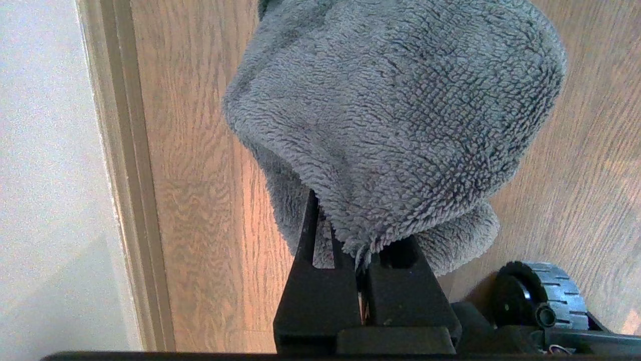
> Give me the direct distance from pixel x=218, y=206 to pixel x=164, y=129. (Unit: centimetres) Digits only.
14.2
> How much distance separates the camera from pixel x=239, y=154 (centimetres)? Digits only.
48.4
> From the skirting board @ x=127, y=175, how far is pixel x=148, y=226 (centimetres)? Digits only. Answer 'missing' if you can't see it.
10.2
> which of pixel x=108, y=151 and the off-white wall does the camera see from farther away
Answer 'missing' if you can't see it.
pixel x=108, y=151
